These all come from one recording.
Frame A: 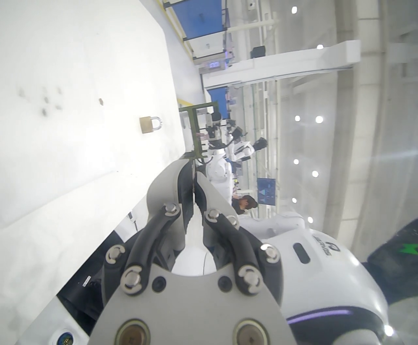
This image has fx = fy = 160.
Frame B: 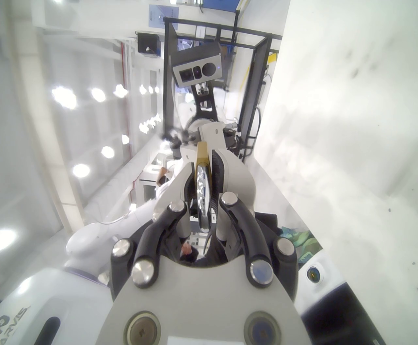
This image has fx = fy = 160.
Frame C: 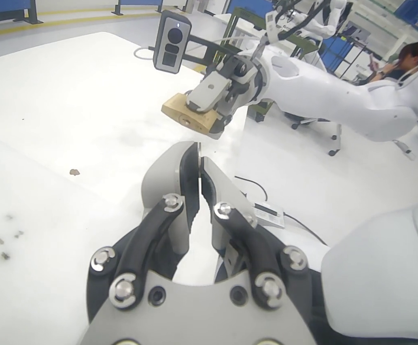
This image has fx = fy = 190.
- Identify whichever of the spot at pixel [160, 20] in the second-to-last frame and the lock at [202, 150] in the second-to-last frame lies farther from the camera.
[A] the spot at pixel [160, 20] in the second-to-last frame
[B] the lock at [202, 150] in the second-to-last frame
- A
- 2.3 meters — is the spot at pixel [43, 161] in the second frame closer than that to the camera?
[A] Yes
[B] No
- B
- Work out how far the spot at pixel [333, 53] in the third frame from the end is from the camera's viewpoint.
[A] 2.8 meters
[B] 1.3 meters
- A
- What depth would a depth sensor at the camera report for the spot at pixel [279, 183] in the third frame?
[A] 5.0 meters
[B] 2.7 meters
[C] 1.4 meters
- C
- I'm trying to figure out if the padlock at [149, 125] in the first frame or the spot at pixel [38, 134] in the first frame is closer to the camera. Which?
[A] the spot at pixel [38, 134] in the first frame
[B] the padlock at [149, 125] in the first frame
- A
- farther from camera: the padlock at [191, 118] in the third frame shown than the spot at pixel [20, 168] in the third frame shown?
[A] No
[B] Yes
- A
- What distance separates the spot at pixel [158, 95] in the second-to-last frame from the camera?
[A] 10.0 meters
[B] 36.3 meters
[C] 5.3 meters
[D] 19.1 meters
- C
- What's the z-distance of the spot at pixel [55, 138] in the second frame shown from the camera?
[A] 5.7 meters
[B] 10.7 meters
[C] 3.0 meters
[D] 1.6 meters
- C
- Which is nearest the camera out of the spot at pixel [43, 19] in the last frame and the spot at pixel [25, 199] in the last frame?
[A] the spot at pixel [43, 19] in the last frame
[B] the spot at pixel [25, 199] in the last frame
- B
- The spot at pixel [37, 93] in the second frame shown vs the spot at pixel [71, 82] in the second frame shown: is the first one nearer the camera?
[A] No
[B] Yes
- B
